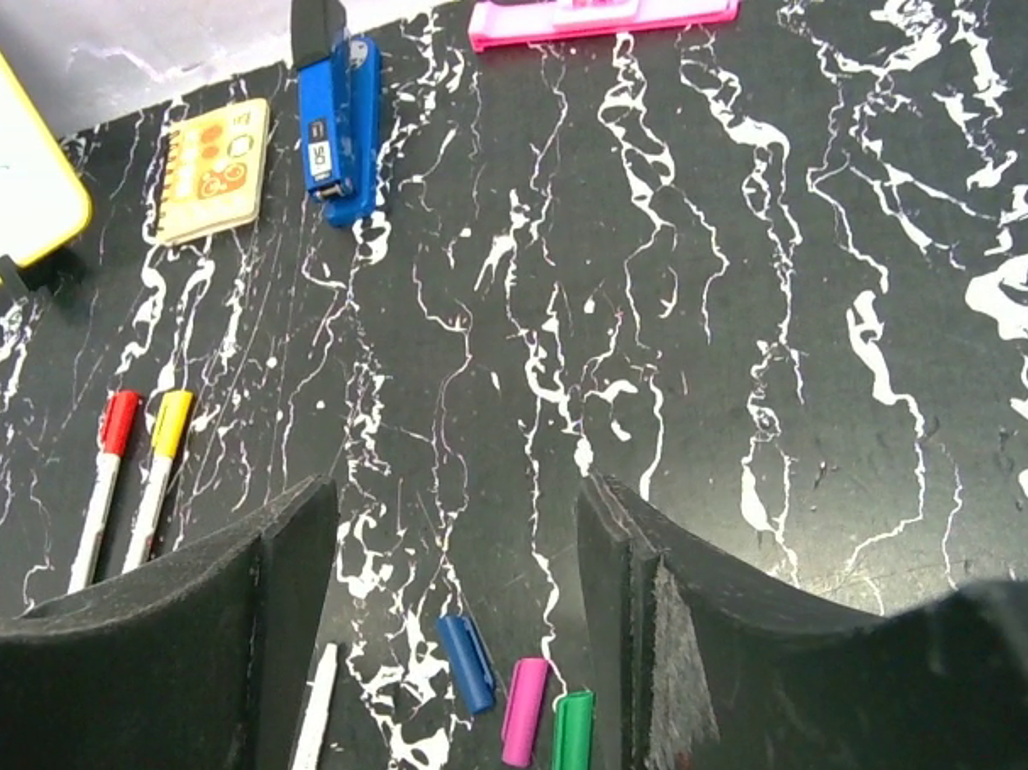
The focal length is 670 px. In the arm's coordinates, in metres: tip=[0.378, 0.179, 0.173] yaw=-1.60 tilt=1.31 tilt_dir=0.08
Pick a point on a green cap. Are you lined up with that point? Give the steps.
Green cap: pixel (571, 745)
Going straight down, the gripper lands at: (605, 586)
Gap right in the picture ≈ -0.016 m
Gap up in the picture ≈ -0.061 m
Picture right, in the arm's axes = (cos(yaw), sin(yaw)) = (cos(-1.60), sin(-1.60)) = (-0.029, -1.000)
Picture up, in the arm's axes = (-sin(yaw), cos(yaw)) = (1.000, -0.029)
Move = gap right × picture right + gap up × picture up = -0.016 × (-0.029, -1.000) + (-0.061) × (1.000, -0.029) = (-0.061, 0.018) m
Goal = tip + move = (0.378, 0.179) + (-0.061, 0.018) = (0.317, 0.197) m
Length of the move = √((-0.061)² + 0.018²) = 0.064 m
Lined up (within 0.02 m)? 0.064 ≥ 0.02, so no
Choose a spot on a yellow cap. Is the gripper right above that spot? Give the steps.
Yellow cap: pixel (176, 401)
Going straight down, the gripper lands at: (605, 586)
Gap right in the picture ≈ -0.243 m
Gap up in the picture ≈ 0.121 m
Picture right, in the arm's axes = (cos(yaw), sin(yaw)) = (cos(-1.60), sin(-1.60)) = (-0.029, -1.000)
Picture up, in the arm's axes = (-sin(yaw), cos(yaw)) = (1.000, -0.029)
Move = gap right × picture right + gap up × picture up = -0.243 × (-0.029, -1.000) + 0.121 × (1.000, -0.029) = (0.128, 0.239) m
Goal = tip + move = (0.378, 0.179) + (0.128, 0.239) = (0.506, 0.418) m
Length of the move = √(0.128² + 0.239²) = 0.271 m
Lined up (within 0.02 m)? 0.271 ≥ 0.02, so no
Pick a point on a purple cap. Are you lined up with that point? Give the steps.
Purple cap: pixel (530, 672)
Going straight down, the gripper lands at: (605, 586)
Gap right in the picture ≈ -0.032 m
Gap up in the picture ≈ -0.034 m
Picture right, in the arm's axes = (cos(yaw), sin(yaw)) = (cos(-1.60), sin(-1.60)) = (-0.029, -1.000)
Picture up, in the arm's axes = (-sin(yaw), cos(yaw)) = (1.000, -0.029)
Move = gap right × picture right + gap up × picture up = -0.032 × (-0.029, -1.000) + (-0.034) × (1.000, -0.029) = (-0.033, 0.033) m
Goal = tip + move = (0.378, 0.179) + (-0.033, 0.033) = (0.345, 0.212) m
Length of the move = √((-0.033)² + 0.033²) = 0.047 m
Lined up (within 0.02 m)? 0.047 ≥ 0.02, so no
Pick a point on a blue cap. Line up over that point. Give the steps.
Blue cap: pixel (475, 677)
Going straight down, the gripper lands at: (605, 586)
Gap right in the picture ≈ -0.056 m
Gap up in the picture ≈ -0.035 m
Picture right, in the arm's axes = (cos(yaw), sin(yaw)) = (cos(-1.60), sin(-1.60)) = (-0.029, -1.000)
Picture up, in the arm's axes = (-sin(yaw), cos(yaw)) = (1.000, -0.029)
Move = gap right × picture right + gap up × picture up = -0.056 × (-0.029, -1.000) + (-0.035) × (1.000, -0.029) = (-0.033, 0.057) m
Goal = tip + move = (0.378, 0.179) + (-0.033, 0.057) = (0.345, 0.236) m
Length of the move = √((-0.033)² + 0.057²) = 0.066 m
Already lined up (within 0.02 m)? 0.066 ≥ 0.02, so no
